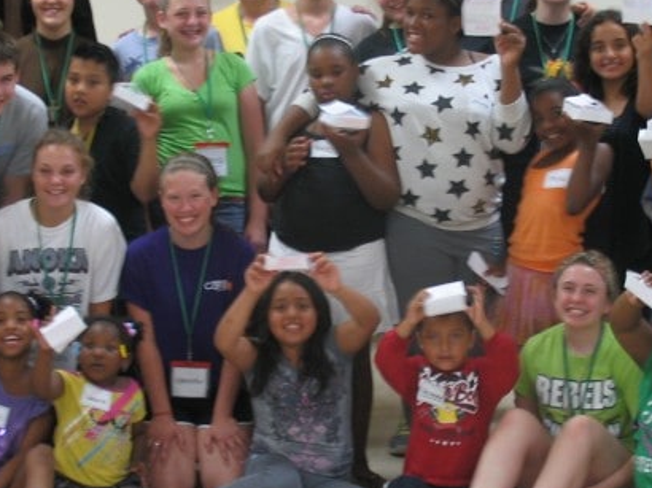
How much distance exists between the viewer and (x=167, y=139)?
4620mm

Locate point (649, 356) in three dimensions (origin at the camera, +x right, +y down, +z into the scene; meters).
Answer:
(0.89, 0.31, 3.88)

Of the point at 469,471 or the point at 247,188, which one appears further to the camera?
the point at 247,188

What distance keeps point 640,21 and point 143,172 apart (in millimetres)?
1597

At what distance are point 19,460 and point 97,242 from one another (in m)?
0.68

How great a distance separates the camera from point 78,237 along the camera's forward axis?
4229 mm

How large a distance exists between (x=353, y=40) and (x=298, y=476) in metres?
1.70

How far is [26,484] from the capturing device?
12.8 feet

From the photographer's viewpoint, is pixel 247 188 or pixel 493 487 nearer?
pixel 493 487

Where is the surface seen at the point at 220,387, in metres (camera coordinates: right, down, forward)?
(-0.31, 0.42, 4.18)

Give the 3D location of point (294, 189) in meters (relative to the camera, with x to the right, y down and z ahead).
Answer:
(-0.10, -0.17, 4.44)

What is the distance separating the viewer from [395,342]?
13.0ft

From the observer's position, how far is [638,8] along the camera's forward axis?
4076 millimetres

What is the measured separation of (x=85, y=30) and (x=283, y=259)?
139 centimetres

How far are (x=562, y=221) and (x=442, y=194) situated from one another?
37 cm

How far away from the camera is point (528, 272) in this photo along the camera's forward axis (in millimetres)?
4347

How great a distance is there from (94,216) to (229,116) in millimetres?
638

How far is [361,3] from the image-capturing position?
23.4 ft

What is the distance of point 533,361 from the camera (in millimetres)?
3982

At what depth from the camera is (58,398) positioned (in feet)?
13.0
